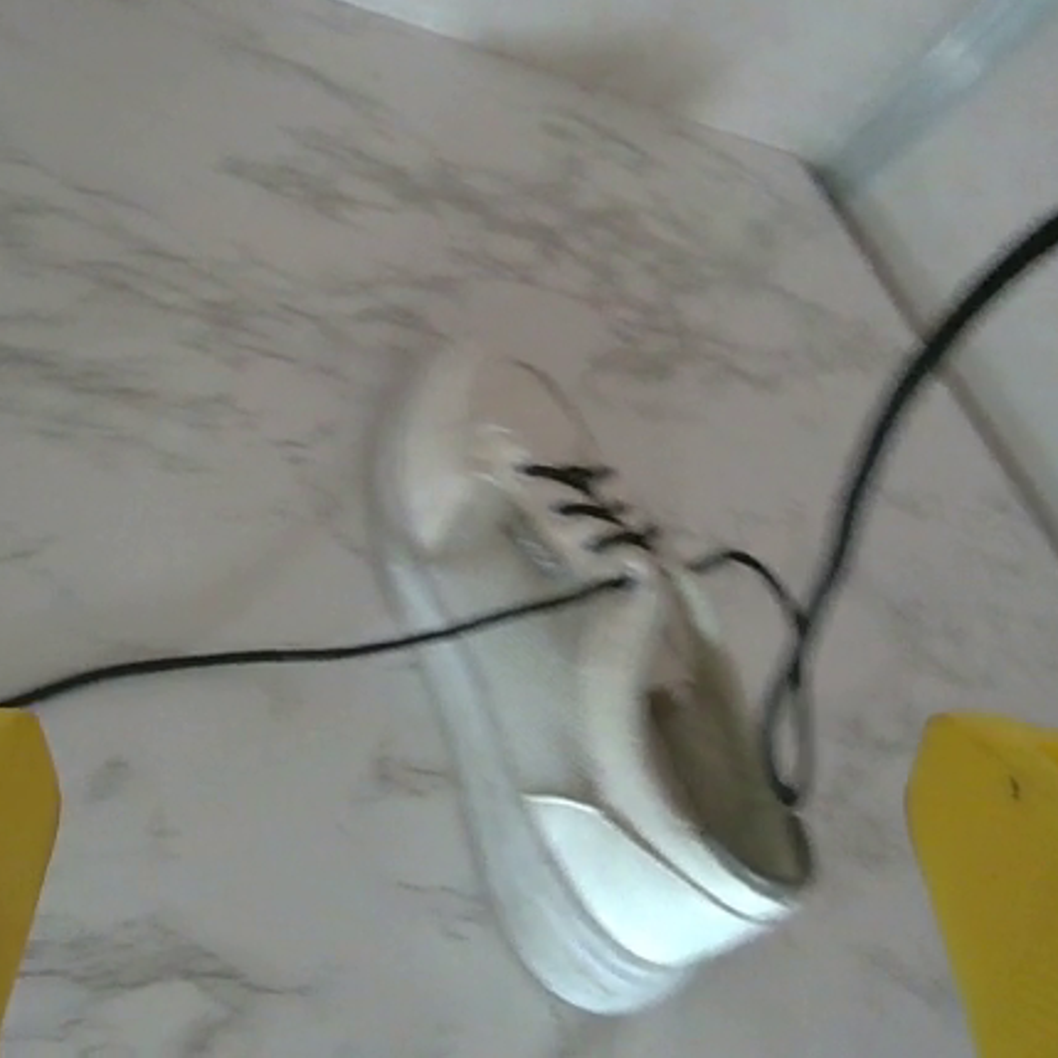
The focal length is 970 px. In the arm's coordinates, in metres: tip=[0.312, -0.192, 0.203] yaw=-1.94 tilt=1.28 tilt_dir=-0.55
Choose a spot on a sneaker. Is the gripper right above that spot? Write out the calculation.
Sneaker: at (551, 738)
Going straight down, the gripper lands at: (46, 1051)
Offset right in the picture ≈ 0.111 m
Offset up in the picture ≈ 0.087 m
Picture right, in the arm's axes = (cos(yaw), sin(yaw)) = (cos(-1.94), sin(-1.94)) = (-0.361, -0.933)
Picture up, in the arm's axes = (-sin(yaw), cos(yaw)) = (0.933, -0.361)
Move = offset right × picture right + offset up × picture up = 0.111 × (-0.361, -0.933) + 0.087 × (0.933, -0.361) = (0.041, -0.135) m
New position = tip + move = (0.312, -0.192) + (0.041, -0.135) = (0.353, -0.327) m
Distance to move = √(0.041² + (-0.135)²) = 0.141 m
Lined up (within 0.02 m)? 0.141 ≥ 0.02, so no
